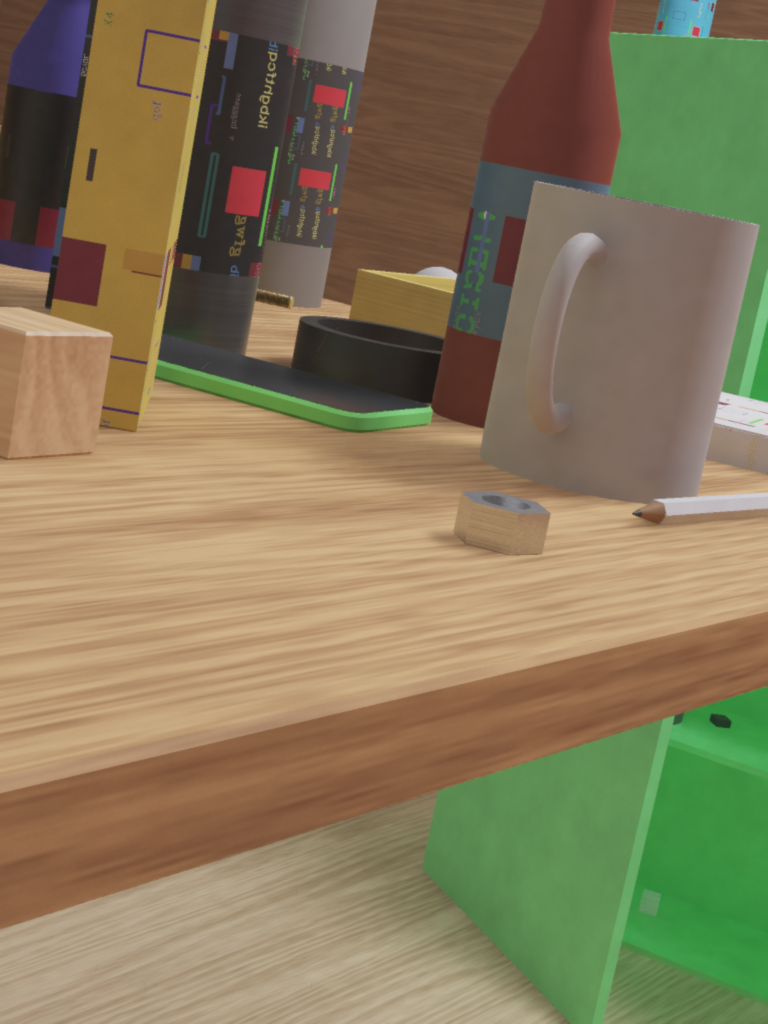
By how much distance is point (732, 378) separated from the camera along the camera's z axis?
185.7 centimetres

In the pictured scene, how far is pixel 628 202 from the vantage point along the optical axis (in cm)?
66.2

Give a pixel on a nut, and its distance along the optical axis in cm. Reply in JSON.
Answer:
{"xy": [501, 523], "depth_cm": 55.1}

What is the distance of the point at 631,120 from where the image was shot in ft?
6.798

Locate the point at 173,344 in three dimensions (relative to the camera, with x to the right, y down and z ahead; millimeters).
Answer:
(-96, -76, 814)

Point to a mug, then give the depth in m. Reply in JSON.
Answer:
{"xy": [616, 345], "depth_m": 0.671}

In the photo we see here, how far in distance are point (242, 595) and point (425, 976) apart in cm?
171.7

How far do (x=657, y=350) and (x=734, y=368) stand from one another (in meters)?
1.214

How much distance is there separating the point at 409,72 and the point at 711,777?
2.236 metres

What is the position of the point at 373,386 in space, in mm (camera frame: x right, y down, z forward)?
(-5, -59, 837)

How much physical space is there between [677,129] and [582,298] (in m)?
1.380

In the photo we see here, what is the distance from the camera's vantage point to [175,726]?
0.345 m

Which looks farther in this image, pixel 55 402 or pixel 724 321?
pixel 724 321

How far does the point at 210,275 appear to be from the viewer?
845mm

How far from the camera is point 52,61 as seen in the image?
3.447 feet

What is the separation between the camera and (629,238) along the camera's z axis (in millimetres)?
664

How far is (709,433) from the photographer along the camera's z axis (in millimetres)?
706

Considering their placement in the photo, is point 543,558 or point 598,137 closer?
point 543,558

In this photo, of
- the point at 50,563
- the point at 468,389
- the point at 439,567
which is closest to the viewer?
the point at 50,563
